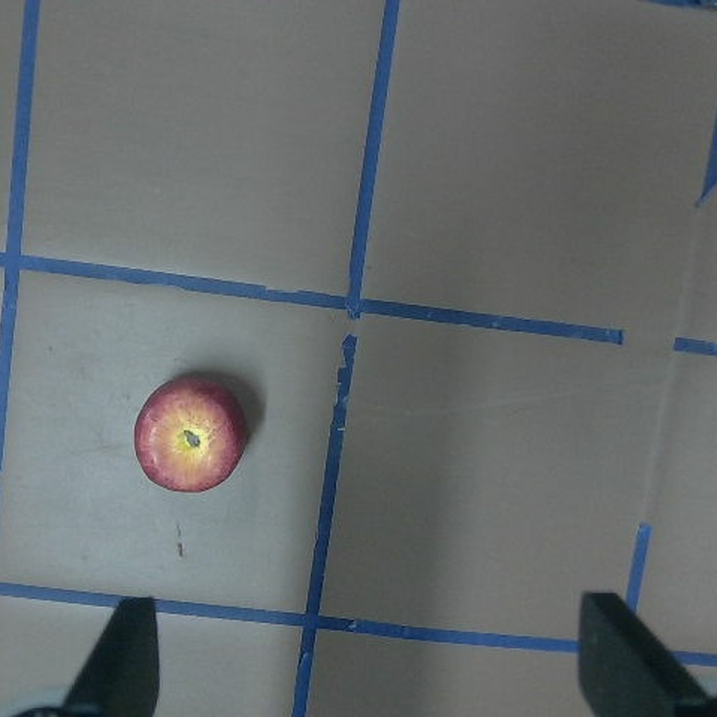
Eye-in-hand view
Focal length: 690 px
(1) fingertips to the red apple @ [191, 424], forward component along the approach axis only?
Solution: 0.275m.
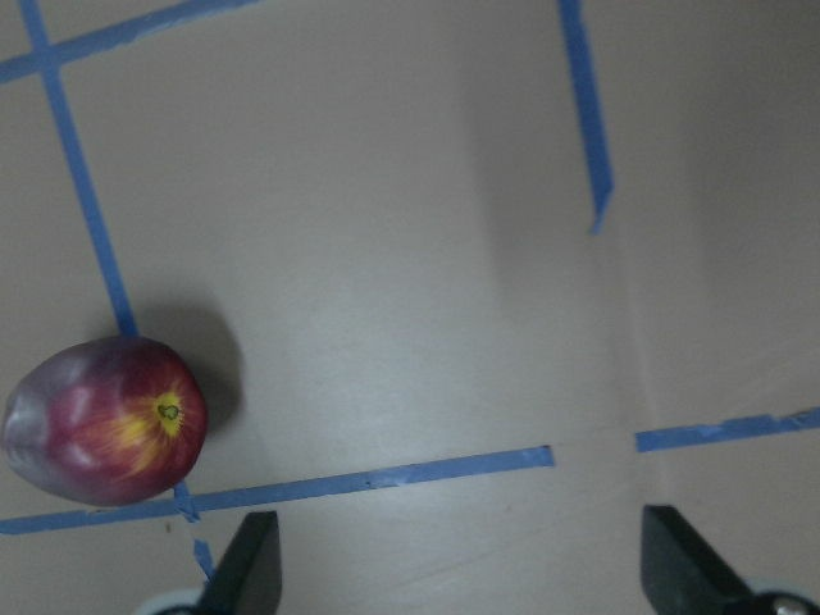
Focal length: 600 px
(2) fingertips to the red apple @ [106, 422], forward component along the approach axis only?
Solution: 0.085m.
